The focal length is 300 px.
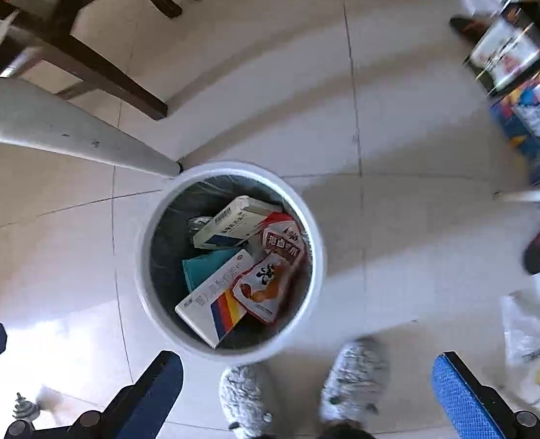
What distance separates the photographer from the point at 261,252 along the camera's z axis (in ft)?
1.472

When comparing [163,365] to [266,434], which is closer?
[163,365]

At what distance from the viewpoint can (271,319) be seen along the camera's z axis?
39.9 cm

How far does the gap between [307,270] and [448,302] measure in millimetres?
364

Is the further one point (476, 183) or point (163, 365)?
point (476, 183)

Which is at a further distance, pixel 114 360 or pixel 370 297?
pixel 114 360

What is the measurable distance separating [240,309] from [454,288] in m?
0.448

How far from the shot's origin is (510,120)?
48.6cm

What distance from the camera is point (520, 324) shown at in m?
0.458

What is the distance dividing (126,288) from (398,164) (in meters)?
0.683

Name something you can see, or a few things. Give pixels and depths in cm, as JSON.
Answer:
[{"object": "white medicine box", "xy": [231, 224], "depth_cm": 43.4}, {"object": "red snack wrapper", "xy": [272, 267], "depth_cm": 43.5}]

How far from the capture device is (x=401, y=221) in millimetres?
565

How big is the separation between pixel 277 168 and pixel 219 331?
366 millimetres

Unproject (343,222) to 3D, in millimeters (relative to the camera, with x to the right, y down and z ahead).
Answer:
(145, 5, 587)

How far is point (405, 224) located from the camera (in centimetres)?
56.4

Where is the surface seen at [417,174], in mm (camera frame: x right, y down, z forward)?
(299, -102, 566)

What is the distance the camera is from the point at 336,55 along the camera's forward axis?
61.5 cm

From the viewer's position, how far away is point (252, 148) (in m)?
0.633
